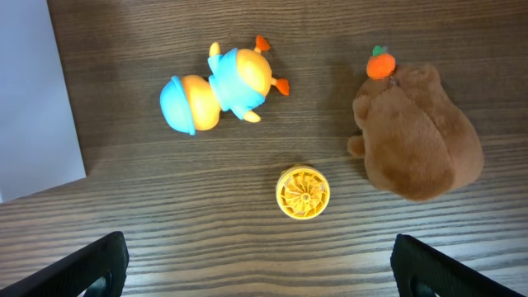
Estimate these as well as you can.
To bring the blue-and-orange duck toy located at (193, 98) to the brown plush located at (418, 147), is the motion to the right or to the left in the image?
Answer:
right
Which way must the blue-and-orange duck toy located at (193, 98) move to reach the yellow disc located at (303, 188), left or right?
Answer:
right
For reaching the brown plush located at (418, 147), does the blue-and-orange duck toy located at (193, 98) go up or down in the picture?
Answer:
down
